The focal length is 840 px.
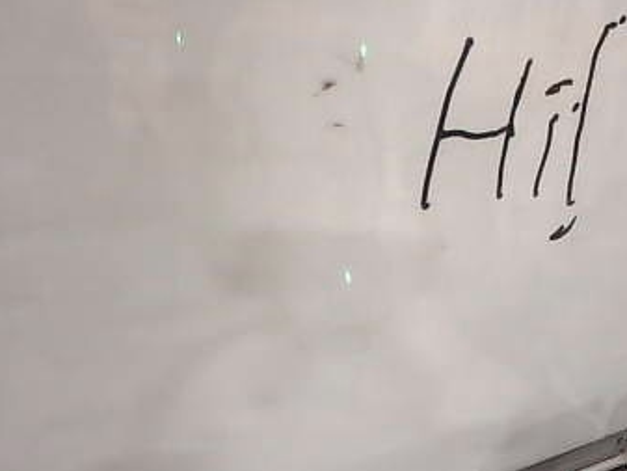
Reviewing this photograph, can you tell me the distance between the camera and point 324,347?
364 millimetres

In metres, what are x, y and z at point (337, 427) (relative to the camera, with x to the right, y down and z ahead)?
(0.011, 0.088, 0.388)

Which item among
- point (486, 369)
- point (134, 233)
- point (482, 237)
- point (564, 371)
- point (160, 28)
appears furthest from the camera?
point (564, 371)

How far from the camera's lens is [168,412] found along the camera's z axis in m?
0.340

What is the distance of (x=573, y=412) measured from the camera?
18.81 inches

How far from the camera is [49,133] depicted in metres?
0.276

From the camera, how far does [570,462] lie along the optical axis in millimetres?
491

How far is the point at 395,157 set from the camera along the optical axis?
1.121 feet

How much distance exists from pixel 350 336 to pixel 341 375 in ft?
0.066

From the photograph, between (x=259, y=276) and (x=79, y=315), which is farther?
(x=259, y=276)

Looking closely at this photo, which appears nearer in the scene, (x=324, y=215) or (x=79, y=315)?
(x=79, y=315)

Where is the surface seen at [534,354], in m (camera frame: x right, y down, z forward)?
(0.118, 0.064, 0.438)

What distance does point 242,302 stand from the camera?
0.336 metres

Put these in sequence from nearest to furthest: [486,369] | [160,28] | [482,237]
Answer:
[160,28], [482,237], [486,369]

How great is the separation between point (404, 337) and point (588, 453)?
19.0 centimetres

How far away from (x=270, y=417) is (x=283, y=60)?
15.5 centimetres

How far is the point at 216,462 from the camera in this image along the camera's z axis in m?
0.363

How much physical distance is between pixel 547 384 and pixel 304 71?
0.800 ft

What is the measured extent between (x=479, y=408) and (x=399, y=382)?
6.3 centimetres

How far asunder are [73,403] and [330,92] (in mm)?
146

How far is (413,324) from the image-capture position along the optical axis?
0.385 meters

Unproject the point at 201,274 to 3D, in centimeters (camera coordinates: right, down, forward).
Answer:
(-4.1, 1.5, 32.2)

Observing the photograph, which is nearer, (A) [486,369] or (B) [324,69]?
(B) [324,69]
